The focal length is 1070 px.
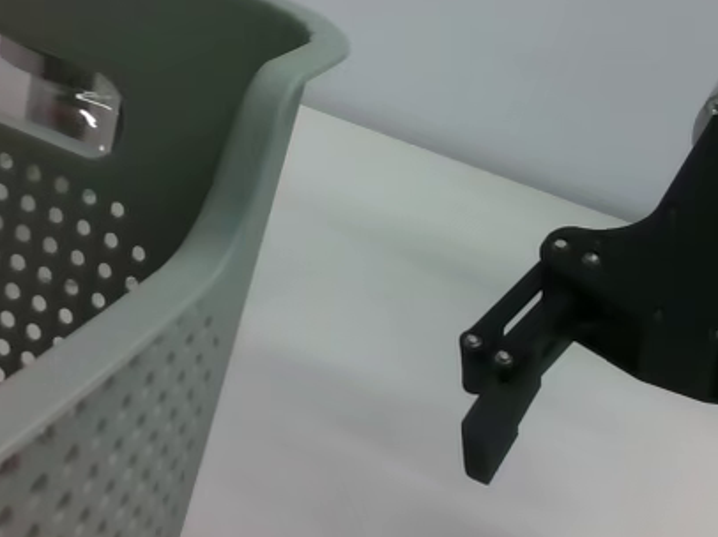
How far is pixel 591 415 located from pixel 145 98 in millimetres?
303

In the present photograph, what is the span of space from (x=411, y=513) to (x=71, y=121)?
0.229 m

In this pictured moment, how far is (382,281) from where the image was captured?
0.598m

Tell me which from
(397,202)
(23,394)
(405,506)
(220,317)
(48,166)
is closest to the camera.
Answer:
(23,394)

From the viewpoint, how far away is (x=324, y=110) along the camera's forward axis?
2.855ft

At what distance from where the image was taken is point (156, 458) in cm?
24.6

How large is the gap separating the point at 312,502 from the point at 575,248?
143mm

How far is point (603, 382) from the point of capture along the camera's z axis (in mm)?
560

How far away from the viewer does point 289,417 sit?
0.453 m

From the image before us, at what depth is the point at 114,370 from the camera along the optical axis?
0.175m

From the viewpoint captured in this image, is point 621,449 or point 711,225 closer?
point 711,225

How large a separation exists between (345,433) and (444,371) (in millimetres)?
87

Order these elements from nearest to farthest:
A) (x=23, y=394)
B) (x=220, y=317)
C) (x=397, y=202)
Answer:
(x=23, y=394) → (x=220, y=317) → (x=397, y=202)

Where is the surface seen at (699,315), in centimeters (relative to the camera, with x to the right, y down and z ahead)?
(10.1, 1.4, 32.2)

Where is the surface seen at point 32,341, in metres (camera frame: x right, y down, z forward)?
(-0.104, 0.023, 0.347)

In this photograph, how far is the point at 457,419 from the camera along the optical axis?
1.597 feet

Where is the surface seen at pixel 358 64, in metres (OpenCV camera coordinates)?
(-0.001, -0.163, 0.851)

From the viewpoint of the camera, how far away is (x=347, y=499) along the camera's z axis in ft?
1.362

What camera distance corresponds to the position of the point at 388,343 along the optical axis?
535 millimetres

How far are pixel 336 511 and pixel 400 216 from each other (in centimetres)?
31.4

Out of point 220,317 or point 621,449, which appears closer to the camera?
point 220,317

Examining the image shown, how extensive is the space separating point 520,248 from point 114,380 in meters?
0.526

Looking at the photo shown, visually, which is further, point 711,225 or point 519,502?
point 519,502
